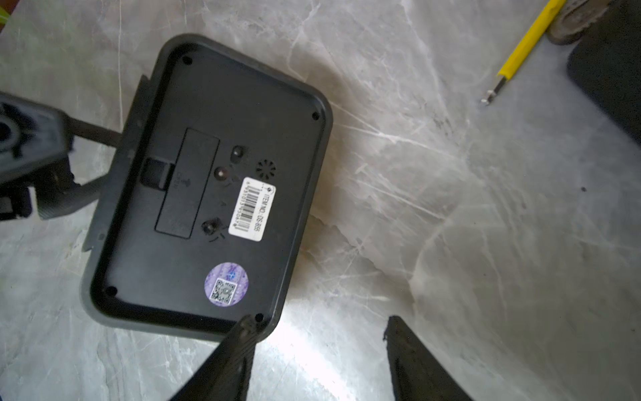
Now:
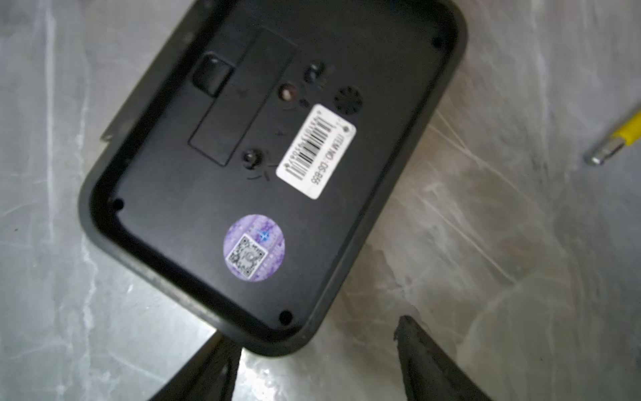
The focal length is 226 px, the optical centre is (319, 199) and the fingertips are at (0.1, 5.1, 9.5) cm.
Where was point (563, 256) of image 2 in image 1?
[482, 185]
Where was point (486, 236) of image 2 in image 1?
[411, 190]
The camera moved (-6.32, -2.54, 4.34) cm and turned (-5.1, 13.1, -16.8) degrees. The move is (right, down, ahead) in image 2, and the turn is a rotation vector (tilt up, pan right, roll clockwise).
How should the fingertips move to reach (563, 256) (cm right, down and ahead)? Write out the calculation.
In image 1: (482, 185)
Lens distortion: small
With the camera's turn undone = (482, 185) rotated by (5.1, -13.1, 16.8) degrees = (414, 203)
Shift in x = 414 - 563 = -149 px
Pixels from centre = 414 - 319 = 95 px
Depth = (focal length · move right - pixels from centre · move ahead) / shift = (226 · (-6.32) - 95 · 4.34) / (-149) = (-1428.32 - 412.3) / (-149) = -1840.62 / (-149) = 12.4 cm
Right of the camera ≈ 13.5 cm
Down from the camera ≈ 2.9 cm
From the fingertips = (right, down, depth) - fingertips = (13.5, 2.9, 12.4) - (0.1, 5.1, 9.5) = (13.4, -2.2, 2.9) cm
Between the fingers? no
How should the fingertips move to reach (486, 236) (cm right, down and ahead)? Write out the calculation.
In image 1: (411, 190)
Lens distortion: small
With the camera's turn undone = (411, 190) rotated by (5.1, -13.1, 16.8) degrees = (357, 189)
Shift in x = 357 - 486 = -129 px
Pixels from centre = 357 - 319 = 38 px
Depth = (focal length · move right - pixels from centre · move ahead) / shift = (226 · (-6.32) - 38 · 4.34) / (-129) = (-1428.32 - 164.92) / (-129) = -1593.24 / (-129) = 12.4 cm
Right of the camera = (x - centre x) · depth / focal length = (486 - 319) · 12.4 / 226 = 9.2 cm
Down from the camera = (y - centre y) · depth / focal length = (236 - 199) · 12.4 / 226 = 2.0 cm
From the fingertips = (right, down, depth) - fingertips = (9.2, 2.0, 12.4) - (0.1, 5.1, 9.5) = (9.1, -3.1, 2.9) cm
Between the fingers? no
